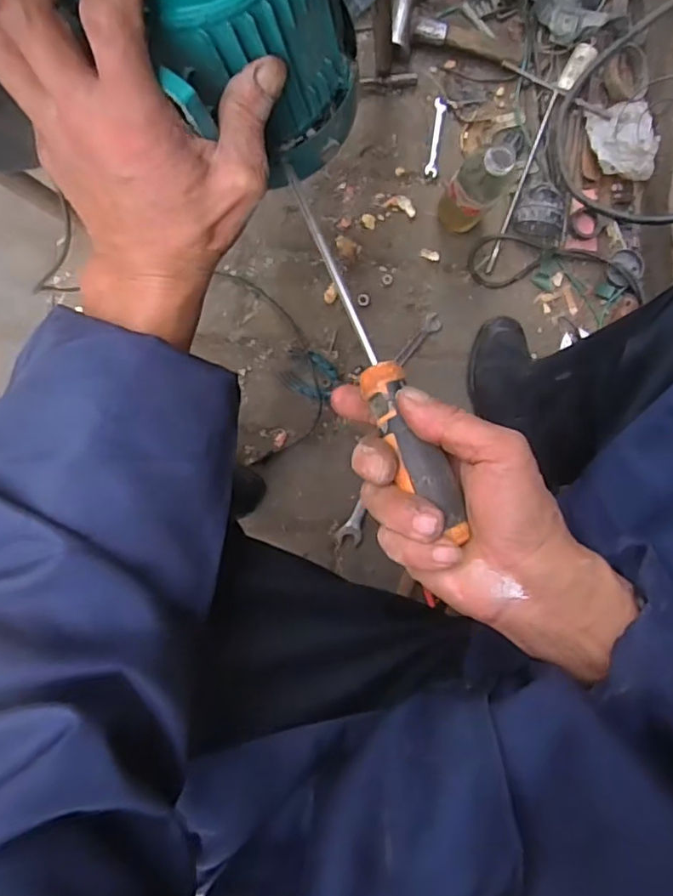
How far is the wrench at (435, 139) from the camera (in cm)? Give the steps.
Edges: (441, 99), (429, 182)
True size parallel to the image plane ≈ 12.2 cm
Apparent size = √((441 − 429)² + (182 − 99)²) = 84 px
Focal length ≈ 610 px
Distance = focal length × true size ÷ apparent size = 610 × 12.2 ÷ 84 = 88.6 cm
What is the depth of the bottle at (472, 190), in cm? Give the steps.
Edges: (507, 145), (447, 232)
True size parallel to the image plane ≈ 13.5 cm
Apparent size = √((507 − 447)² + (232 − 145)²) = 106 px
Distance = focal length × true size ÷ apparent size = 610 × 13.5 ÷ 106 = 77.7 cm
